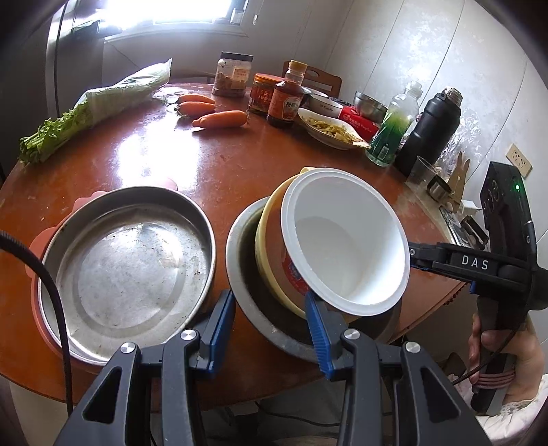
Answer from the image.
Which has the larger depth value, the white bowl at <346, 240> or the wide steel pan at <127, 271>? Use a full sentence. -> Of the white bowl at <346, 240> and the wide steel pan at <127, 271>, the one sitting further away is the white bowl.
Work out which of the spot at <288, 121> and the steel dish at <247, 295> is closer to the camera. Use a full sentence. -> Comparing how far the spot at <288, 121> and the steel dish at <247, 295> are from the camera, the nearer is the steel dish at <247, 295>.
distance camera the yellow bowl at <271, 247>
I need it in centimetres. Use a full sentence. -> The distance between the camera and the yellow bowl at <271, 247> comes out to 12.8cm.
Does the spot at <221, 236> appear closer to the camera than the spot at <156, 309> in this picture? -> nope
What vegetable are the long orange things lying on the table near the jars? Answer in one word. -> Carrots
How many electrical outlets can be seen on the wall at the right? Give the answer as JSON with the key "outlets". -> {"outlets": 1}
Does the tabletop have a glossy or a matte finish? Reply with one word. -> Glossy
